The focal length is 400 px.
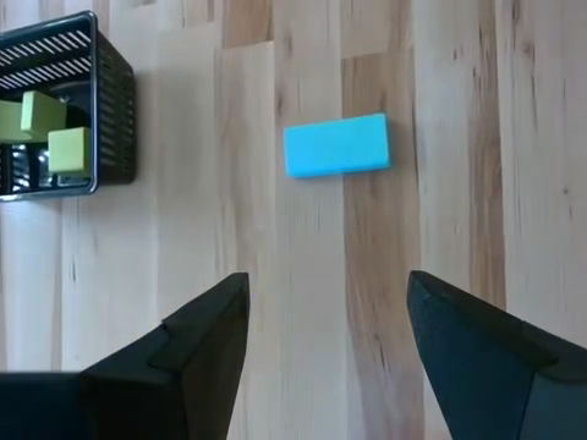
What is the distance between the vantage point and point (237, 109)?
266mm

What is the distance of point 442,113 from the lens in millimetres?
225

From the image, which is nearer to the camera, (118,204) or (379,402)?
(379,402)

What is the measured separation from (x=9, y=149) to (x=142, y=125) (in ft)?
0.402

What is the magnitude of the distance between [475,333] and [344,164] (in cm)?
16.4

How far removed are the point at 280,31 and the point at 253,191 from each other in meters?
0.106

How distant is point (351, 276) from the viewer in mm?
237

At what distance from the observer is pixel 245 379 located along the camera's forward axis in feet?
0.841

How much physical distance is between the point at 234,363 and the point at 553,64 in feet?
0.739

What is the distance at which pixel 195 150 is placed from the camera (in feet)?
0.902

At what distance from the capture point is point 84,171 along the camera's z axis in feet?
0.898

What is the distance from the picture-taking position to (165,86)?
285mm

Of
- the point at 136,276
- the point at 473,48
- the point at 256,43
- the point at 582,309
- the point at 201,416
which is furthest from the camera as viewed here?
the point at 136,276

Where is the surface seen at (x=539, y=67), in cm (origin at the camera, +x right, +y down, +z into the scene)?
(13.2, -8.2, 21.0)

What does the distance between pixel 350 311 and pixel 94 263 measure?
0.640 feet

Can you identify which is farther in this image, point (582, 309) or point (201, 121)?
point (201, 121)

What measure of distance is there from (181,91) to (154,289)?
0.141 m

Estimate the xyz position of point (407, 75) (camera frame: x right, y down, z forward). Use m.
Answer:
(0.067, -0.085, 0.232)

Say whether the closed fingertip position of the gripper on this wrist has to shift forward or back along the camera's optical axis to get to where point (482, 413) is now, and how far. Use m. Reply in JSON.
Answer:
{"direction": "back", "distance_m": 0.037}

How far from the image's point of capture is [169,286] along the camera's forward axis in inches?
10.90

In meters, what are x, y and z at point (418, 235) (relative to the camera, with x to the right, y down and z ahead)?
(0.072, 0.009, 0.226)

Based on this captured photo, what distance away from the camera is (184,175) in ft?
0.909

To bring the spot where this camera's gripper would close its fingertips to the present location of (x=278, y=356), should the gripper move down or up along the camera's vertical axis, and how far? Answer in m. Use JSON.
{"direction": "down", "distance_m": 0.066}

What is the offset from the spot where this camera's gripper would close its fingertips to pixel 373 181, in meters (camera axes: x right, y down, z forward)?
(0.036, -0.043, 0.126)

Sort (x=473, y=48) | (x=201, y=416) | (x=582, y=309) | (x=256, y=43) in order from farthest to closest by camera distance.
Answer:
(x=256, y=43) > (x=473, y=48) > (x=582, y=309) > (x=201, y=416)

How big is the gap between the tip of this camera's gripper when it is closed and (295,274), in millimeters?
140
